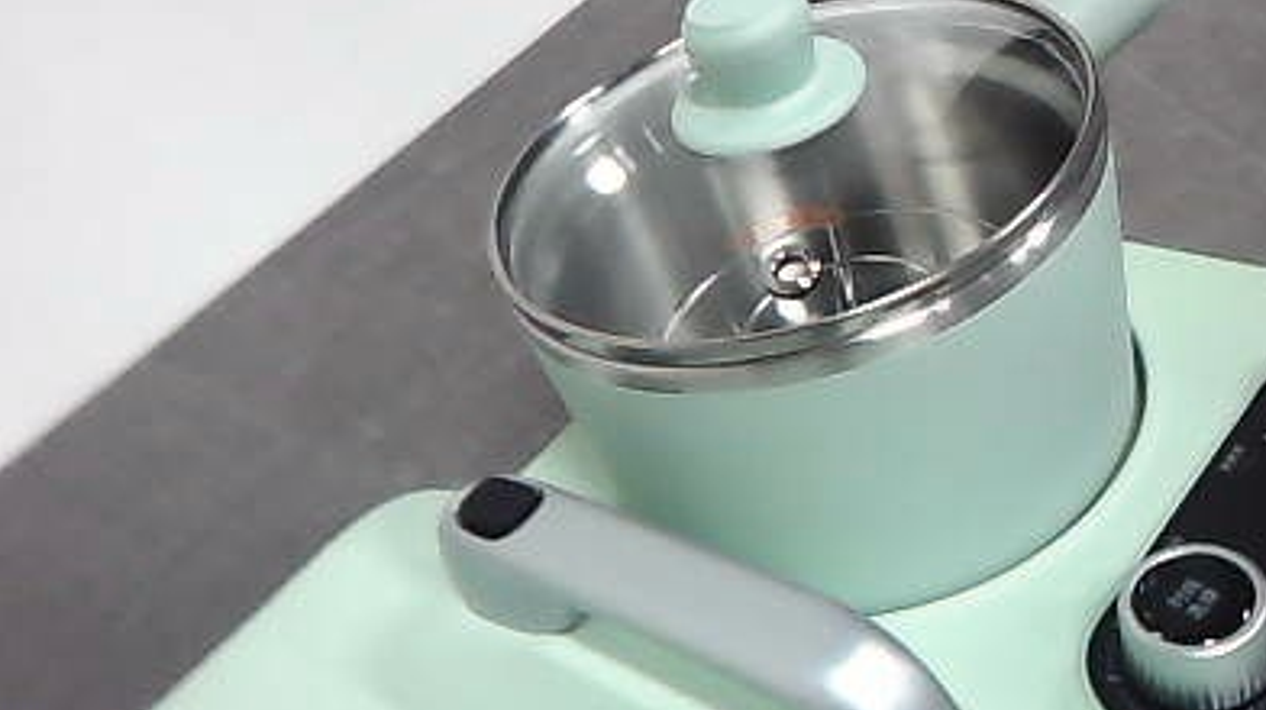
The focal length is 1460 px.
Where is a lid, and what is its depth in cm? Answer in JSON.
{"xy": [818, 179], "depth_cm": 37.7}
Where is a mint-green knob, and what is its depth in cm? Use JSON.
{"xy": [767, 82], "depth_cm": 34.5}
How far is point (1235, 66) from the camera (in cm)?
60.6
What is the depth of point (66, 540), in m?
0.593
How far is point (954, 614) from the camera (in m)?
0.366
